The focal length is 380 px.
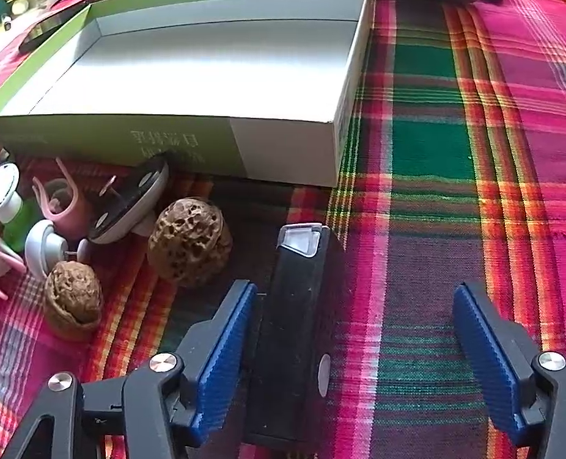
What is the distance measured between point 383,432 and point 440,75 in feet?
0.588

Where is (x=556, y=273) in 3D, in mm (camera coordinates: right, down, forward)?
(100, 19, 113)

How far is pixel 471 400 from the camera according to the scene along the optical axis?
3.89 inches

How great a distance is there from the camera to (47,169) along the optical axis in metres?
0.189

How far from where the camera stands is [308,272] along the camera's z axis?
4.15 inches

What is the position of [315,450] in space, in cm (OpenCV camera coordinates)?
(0.7, 6.7, 9.9)

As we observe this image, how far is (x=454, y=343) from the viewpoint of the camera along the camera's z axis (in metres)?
0.110

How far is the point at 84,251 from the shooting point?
0.143 m

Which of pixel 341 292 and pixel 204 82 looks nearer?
pixel 341 292

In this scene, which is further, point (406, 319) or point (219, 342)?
point (406, 319)

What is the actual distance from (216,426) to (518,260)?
11.5 centimetres

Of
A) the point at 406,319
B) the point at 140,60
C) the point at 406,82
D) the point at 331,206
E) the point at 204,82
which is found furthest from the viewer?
the point at 140,60

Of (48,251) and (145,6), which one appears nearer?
(48,251)

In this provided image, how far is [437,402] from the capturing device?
10.1cm

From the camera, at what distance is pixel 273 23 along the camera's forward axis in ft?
0.759

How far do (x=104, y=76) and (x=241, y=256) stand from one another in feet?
0.614

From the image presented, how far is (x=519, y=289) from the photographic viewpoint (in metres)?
0.114

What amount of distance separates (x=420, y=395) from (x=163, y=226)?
9.7 cm

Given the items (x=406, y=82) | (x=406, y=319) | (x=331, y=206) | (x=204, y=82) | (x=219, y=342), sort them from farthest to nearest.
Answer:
1. (x=204, y=82)
2. (x=406, y=82)
3. (x=331, y=206)
4. (x=406, y=319)
5. (x=219, y=342)

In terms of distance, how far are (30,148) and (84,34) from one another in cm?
13.5

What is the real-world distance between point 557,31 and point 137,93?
0.309 meters

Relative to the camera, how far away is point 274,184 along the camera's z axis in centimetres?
15.7

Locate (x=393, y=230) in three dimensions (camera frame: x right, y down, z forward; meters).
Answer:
(0.041, 0.001, 0.137)
